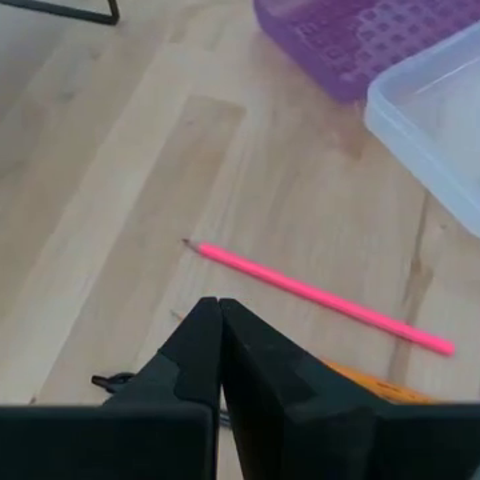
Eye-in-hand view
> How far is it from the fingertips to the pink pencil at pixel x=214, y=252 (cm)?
17.5 cm
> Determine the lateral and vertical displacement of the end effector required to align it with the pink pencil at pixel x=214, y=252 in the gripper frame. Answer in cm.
right 1.1 cm / down 4.7 cm
